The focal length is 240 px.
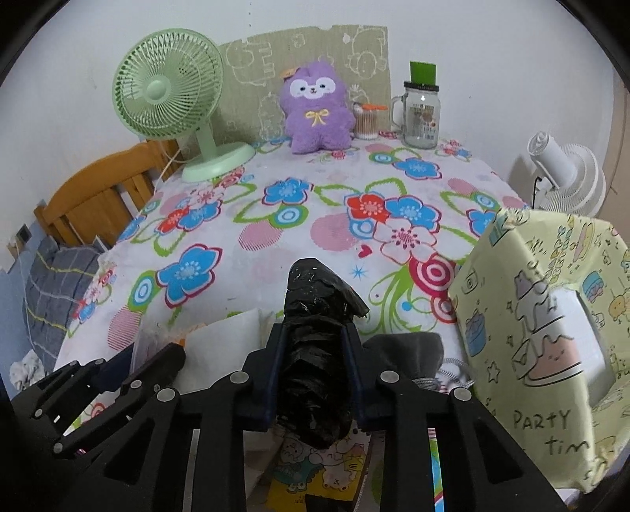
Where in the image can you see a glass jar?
(420, 115)

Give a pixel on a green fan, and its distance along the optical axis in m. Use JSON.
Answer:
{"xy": [174, 99], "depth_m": 0.269}

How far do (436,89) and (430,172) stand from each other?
18.7 centimetres

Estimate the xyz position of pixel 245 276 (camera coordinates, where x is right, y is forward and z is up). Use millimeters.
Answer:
(-67, 235, -6)

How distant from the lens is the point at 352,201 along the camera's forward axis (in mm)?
300

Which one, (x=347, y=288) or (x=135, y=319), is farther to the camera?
(x=135, y=319)

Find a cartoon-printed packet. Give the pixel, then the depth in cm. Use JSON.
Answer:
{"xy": [315, 473], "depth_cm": 9.8}

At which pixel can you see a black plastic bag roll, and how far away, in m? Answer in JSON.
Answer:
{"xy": [315, 355], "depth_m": 0.105}

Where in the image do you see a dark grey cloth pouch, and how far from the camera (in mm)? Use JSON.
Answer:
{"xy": [410, 355], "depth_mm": 126}

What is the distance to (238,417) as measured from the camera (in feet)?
0.208

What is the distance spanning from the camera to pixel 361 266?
0.225 m

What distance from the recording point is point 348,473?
9.5 centimetres

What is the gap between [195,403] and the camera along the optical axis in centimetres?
6.5

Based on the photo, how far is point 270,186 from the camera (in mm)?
358

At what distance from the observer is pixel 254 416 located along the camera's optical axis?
0.064 m

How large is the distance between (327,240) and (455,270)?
0.136 metres

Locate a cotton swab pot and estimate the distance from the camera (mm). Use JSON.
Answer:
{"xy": [367, 123], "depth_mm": 440}

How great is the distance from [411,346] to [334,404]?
6.1 cm

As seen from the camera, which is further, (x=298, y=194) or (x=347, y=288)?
(x=298, y=194)

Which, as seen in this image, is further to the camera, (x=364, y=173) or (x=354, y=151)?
(x=354, y=151)

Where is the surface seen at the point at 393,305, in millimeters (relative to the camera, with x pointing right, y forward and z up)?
(67, 192, -29)

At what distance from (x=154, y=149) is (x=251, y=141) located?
272 millimetres

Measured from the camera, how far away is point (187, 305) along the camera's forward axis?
219 mm
